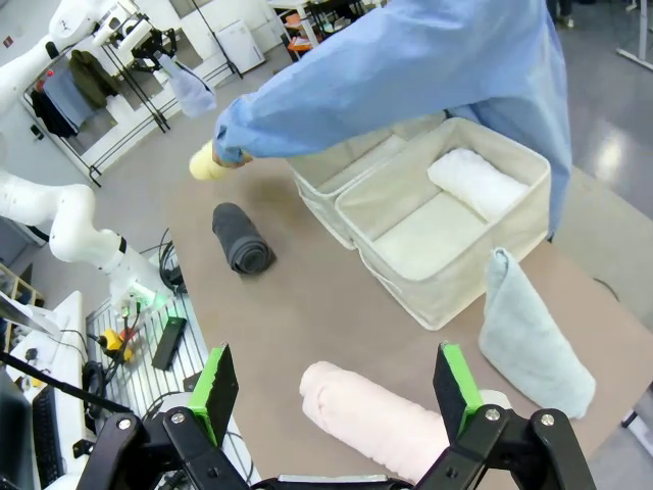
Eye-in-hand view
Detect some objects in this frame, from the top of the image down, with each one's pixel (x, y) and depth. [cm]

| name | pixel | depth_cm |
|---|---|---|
| white cabinet | [237, 40] | 357.8 |
| dark green jacket | [90, 78] | 307.1 |
| white rolled towel | [463, 174] | 59.1 |
| beige fabric storage box | [319, 179] | 81.4 |
| beige fabric storage box | [431, 251] | 61.7 |
| dark gray rolled towel | [246, 252] | 68.7 |
| light blue towel | [518, 335] | 37.7 |
| black keyboard | [45, 430] | 79.9 |
| pink rolled towel | [397, 433] | 40.7 |

